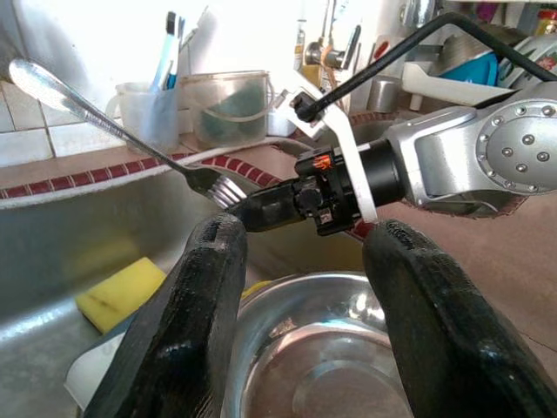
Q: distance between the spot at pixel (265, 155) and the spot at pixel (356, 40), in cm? approx 29.6 centimetres
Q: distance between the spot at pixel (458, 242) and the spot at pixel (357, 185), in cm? approx 14.4 centimetres
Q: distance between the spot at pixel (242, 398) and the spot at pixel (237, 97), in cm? approx 34.1 centimetres
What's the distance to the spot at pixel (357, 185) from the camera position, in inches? Its depth is about 8.8 inches.
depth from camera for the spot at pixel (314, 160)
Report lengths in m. Maybe 0.238 metres.
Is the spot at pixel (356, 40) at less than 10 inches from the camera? nope
